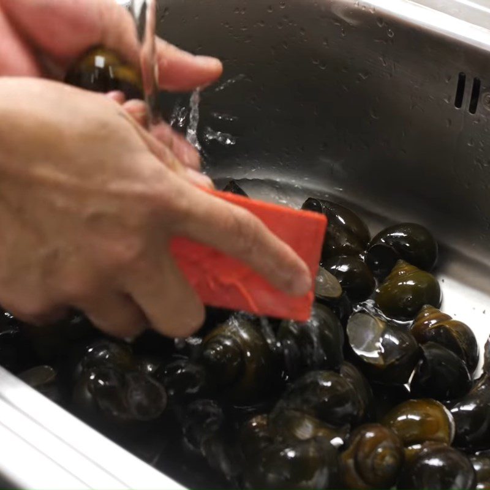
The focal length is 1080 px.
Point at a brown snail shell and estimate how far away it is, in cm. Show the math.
Location: (105, 73)
Opposite edges: (72, 66), (141, 83)
Size in pixels = sqrt((141 - 72)^2 + (83 - 66)^2) = 71 px
Real size ≈ 4.0 cm
Distance = focal length * real size / size in pixels = 1080 * 4.0 / 71 = 60.8 cm
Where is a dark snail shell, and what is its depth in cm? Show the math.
Location: (323, 398)
Opposite edges: (285, 393), (363, 405)
Size in pixels = sqrt((363 - 285)^2 + (405 - 393)^2) = 79 px
Real size ≈ 4.3 cm
Distance = focal length * real size / size in pixels = 1080 * 4.3 / 79 = 58.8 cm
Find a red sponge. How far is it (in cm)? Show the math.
Location: (242, 278)
Opposite edges: (190, 283), (323, 240)
Size in pixels = sqrt((323 - 190)^2 + (283 - 240)^2) = 140 px
Real size ≈ 6.9 cm
Distance = focal length * real size / size in pixels = 1080 * 6.9 / 140 = 53.2 cm
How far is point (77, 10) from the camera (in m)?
0.620
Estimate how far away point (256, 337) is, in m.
0.618
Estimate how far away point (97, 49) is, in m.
0.618
